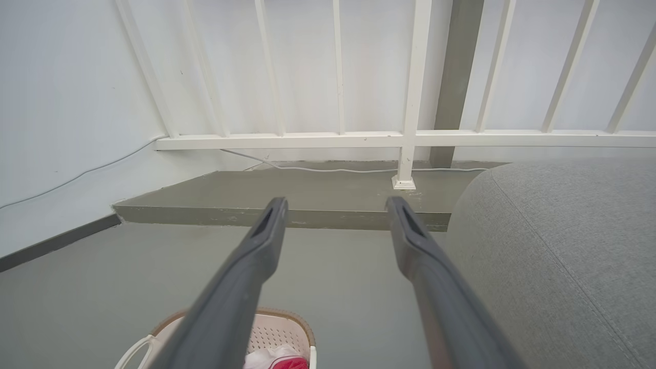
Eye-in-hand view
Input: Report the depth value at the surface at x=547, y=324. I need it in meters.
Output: 0.254m
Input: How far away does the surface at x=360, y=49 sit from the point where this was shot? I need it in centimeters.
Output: 86.0cm
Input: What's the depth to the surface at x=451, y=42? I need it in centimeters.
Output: 79.6cm
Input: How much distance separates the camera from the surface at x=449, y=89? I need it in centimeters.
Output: 85.2cm
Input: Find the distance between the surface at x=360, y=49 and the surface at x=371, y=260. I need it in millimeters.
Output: 691mm
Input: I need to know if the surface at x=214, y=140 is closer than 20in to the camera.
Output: Nope
